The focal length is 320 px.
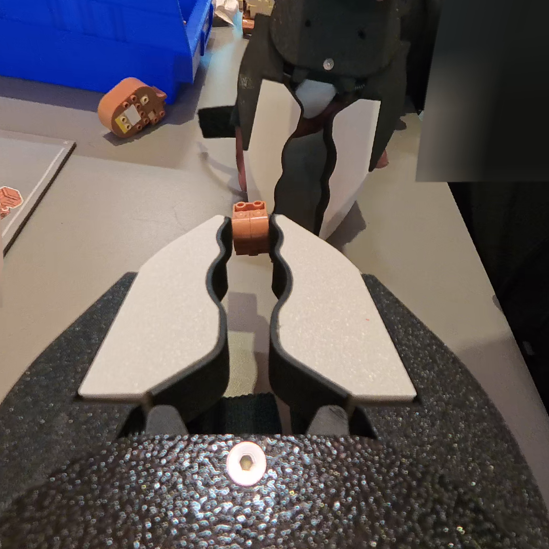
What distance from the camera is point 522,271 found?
22.9 centimetres

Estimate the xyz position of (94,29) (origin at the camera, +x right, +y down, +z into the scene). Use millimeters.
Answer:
(-141, -191, 221)

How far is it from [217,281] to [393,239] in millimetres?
188

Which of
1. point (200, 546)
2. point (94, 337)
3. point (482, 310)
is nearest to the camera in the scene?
point (200, 546)

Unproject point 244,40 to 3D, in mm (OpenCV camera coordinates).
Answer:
(-42, -313, 394)

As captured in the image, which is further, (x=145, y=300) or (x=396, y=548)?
(x=145, y=300)

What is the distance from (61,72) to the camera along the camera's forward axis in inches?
9.92

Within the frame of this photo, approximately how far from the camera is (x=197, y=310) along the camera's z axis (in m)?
0.081

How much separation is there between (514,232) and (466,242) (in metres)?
0.032

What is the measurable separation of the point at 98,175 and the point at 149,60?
0.112 meters

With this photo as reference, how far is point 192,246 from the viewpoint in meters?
0.103

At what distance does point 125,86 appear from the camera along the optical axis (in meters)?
0.225

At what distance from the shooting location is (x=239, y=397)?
0.165 meters

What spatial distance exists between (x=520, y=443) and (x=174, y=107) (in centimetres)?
34.7

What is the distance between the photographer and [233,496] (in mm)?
48

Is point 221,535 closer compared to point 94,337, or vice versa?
point 221,535

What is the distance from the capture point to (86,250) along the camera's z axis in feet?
0.612

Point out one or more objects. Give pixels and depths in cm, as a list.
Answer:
- grey table (101, 236): 19.4 cm
- blue bins (44, 1): 20.3 cm
- small orange brick block (250, 227): 13.6 cm
